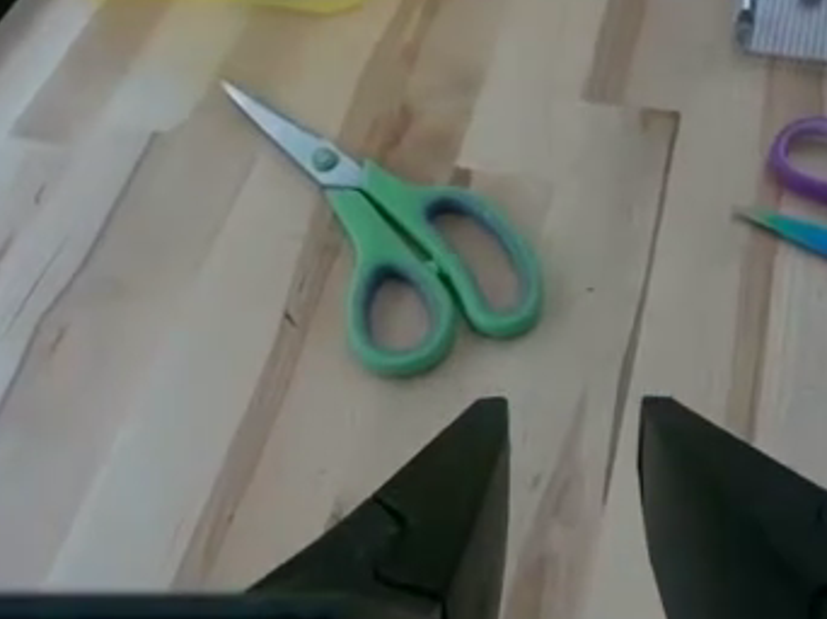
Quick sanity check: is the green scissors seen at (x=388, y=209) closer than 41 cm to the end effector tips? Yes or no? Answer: Yes
